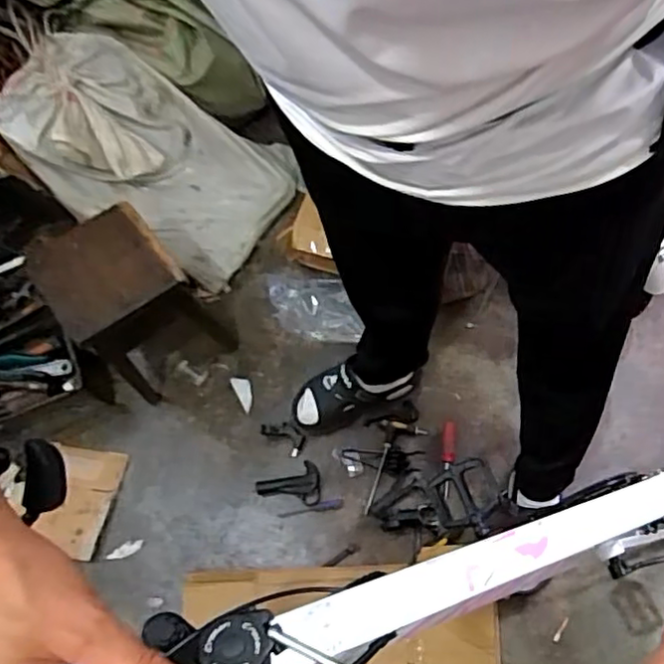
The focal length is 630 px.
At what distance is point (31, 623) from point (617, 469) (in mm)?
1172

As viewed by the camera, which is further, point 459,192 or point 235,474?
point 235,474

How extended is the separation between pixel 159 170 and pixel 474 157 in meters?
1.288

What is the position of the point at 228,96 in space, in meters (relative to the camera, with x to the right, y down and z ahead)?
(-0.202, -0.516, 1.738)

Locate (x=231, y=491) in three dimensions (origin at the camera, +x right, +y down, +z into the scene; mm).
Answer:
(-191, 342, 1343)

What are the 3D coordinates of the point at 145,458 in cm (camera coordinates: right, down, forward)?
(-36.6, 28.6, 142.4)

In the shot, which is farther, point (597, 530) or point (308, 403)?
point (308, 403)

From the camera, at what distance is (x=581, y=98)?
40.1 cm

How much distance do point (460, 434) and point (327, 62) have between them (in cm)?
103.9

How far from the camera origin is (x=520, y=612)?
1066mm

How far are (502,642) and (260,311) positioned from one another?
89.5 centimetres

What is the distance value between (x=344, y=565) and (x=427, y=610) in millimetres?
773

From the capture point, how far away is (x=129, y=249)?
4.249 feet

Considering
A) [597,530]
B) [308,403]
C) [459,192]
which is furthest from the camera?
[308,403]

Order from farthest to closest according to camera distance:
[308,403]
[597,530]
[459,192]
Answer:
[308,403], [597,530], [459,192]

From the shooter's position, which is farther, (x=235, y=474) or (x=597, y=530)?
(x=235, y=474)

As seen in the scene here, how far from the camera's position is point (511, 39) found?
0.302 m

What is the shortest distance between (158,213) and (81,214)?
0.151m

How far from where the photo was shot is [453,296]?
1403mm

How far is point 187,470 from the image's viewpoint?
1377mm

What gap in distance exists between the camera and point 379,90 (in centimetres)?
35.6

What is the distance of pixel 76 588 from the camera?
30.4 centimetres

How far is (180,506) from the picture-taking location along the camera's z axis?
1336mm
